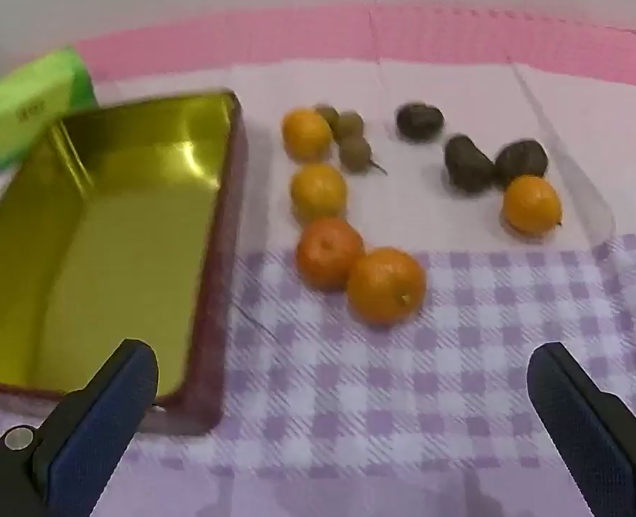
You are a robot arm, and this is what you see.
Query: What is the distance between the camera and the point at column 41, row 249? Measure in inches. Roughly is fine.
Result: 13in
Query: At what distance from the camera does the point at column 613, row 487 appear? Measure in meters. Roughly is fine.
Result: 0.06m
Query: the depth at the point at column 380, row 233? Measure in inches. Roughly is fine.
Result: 13in
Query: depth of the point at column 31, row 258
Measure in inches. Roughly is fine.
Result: 12in
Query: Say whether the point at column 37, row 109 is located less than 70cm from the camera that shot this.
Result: yes
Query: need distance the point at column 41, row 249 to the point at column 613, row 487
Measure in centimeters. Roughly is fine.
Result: 39cm
